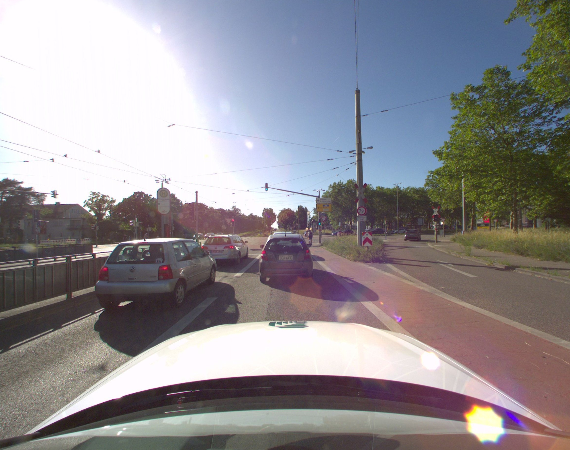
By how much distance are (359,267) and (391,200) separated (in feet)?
255

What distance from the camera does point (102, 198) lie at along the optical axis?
65059mm

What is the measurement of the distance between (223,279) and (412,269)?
745cm

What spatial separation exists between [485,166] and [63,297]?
85.4 feet

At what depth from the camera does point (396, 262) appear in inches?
456

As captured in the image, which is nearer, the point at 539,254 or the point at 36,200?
the point at 539,254

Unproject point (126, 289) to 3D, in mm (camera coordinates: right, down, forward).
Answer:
(-3062, 1231, 4548)

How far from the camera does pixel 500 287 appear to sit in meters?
6.40

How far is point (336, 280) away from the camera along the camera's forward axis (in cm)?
750

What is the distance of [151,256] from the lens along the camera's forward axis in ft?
18.5

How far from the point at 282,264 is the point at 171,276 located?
3.12 m

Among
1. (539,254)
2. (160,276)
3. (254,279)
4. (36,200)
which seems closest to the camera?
(160,276)

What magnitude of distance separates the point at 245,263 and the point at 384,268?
6400mm

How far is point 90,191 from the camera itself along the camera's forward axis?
207ft

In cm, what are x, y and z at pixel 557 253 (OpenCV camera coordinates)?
(1166, 119, 1015)

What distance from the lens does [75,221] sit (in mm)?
65886

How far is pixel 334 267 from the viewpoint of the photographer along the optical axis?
10.3m

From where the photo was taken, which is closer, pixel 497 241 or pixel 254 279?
pixel 254 279

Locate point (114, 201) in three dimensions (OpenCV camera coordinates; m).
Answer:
(-46.72, -6.19, 65.00)

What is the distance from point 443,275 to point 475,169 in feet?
52.7

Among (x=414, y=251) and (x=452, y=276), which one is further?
(x=414, y=251)

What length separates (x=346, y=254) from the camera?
14.2 meters

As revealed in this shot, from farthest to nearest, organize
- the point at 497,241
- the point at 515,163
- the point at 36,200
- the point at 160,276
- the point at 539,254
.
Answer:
the point at 36,200 → the point at 515,163 → the point at 497,241 → the point at 539,254 → the point at 160,276
